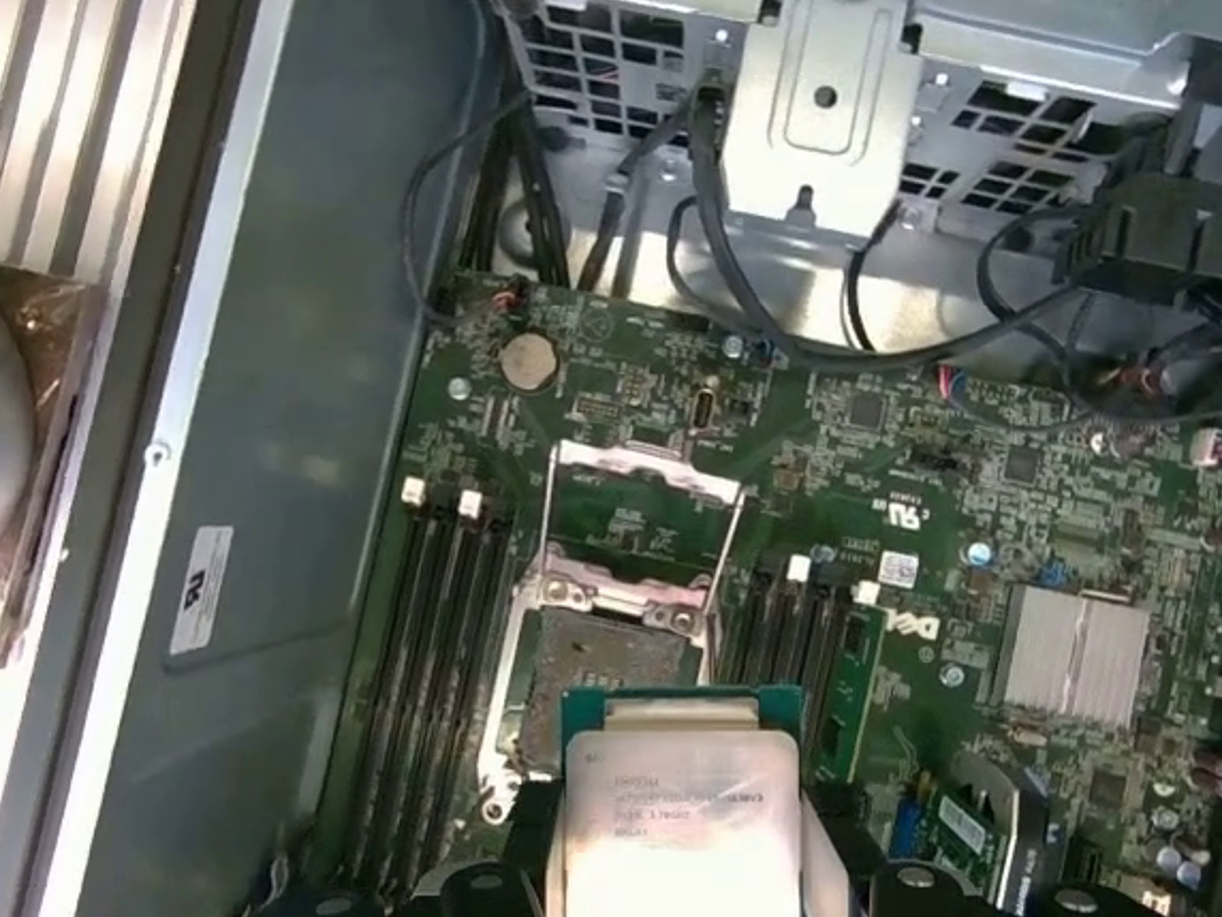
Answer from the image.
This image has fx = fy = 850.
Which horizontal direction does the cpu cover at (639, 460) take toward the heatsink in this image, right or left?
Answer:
right
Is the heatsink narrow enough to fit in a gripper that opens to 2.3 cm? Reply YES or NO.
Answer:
NO
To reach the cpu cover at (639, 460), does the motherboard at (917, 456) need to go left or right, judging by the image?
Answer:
left
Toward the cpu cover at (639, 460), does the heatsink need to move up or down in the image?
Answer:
up
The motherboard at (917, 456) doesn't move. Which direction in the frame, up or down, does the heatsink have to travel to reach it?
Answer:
up
